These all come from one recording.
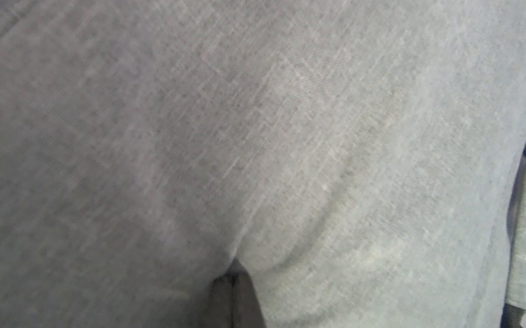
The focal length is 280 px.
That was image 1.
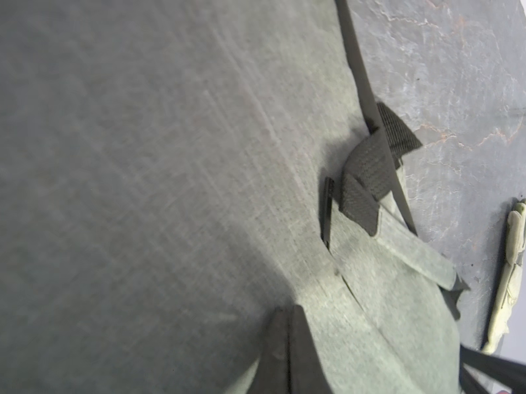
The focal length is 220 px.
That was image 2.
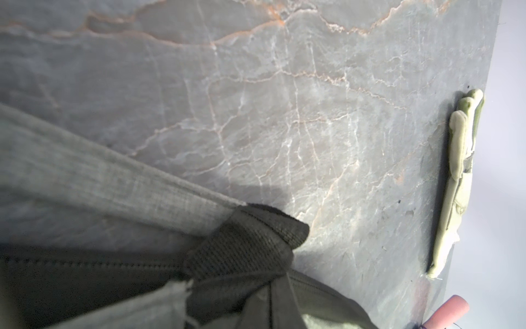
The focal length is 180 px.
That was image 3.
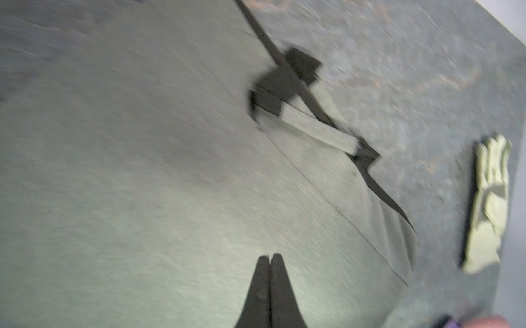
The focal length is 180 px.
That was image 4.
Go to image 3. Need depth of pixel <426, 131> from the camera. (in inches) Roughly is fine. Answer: 8 inches
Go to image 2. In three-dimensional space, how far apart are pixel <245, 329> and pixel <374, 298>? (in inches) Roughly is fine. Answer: 3 inches
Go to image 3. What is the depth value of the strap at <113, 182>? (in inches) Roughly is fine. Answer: 2 inches
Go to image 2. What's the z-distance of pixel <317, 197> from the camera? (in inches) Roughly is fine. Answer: 4 inches
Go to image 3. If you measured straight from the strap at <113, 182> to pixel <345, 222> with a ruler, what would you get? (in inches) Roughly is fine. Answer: 5 inches
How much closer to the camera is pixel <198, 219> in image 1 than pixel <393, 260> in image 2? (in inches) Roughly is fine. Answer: 2 inches
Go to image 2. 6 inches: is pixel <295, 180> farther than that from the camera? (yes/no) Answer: no
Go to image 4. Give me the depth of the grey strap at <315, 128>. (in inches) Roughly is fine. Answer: 9 inches
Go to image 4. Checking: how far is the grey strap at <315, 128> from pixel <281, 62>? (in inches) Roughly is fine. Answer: 3 inches
